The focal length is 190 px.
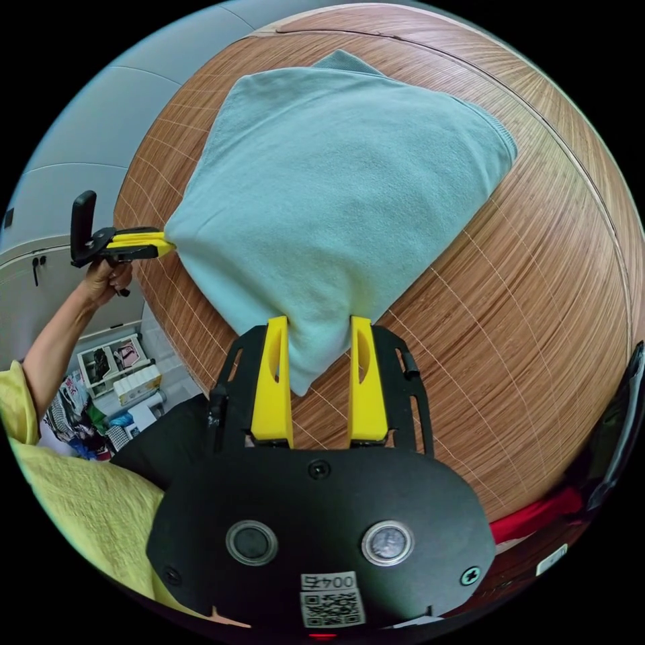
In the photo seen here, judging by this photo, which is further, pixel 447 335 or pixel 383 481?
pixel 447 335

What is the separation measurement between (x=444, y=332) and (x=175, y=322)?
0.423m

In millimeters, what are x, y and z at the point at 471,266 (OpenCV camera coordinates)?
(149, -62, 150)

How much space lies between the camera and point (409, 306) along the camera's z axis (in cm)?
17.9

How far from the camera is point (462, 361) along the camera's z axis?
0.175m

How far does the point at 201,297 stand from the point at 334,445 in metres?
0.303

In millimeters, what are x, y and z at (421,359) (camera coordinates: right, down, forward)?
(106, 35, 188)

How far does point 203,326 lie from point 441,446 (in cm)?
40.2

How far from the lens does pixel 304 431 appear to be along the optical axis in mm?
256

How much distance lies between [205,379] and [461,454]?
438mm

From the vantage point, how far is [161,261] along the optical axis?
263 mm

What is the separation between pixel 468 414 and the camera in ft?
0.606

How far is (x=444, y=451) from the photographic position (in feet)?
0.674

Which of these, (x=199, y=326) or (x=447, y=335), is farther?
(x=199, y=326)

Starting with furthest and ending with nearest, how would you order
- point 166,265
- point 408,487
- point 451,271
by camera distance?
point 166,265 > point 451,271 > point 408,487

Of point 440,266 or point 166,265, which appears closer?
point 440,266

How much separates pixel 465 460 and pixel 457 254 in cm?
29.8

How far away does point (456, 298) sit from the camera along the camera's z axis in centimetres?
16.3

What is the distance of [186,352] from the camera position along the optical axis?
0.951ft

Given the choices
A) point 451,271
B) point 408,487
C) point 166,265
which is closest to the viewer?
point 408,487

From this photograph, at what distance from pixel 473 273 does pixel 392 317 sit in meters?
0.099

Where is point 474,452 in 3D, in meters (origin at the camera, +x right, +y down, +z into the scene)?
(0.229, 0.191, 0.192)

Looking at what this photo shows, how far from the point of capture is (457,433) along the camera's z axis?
0.194 metres
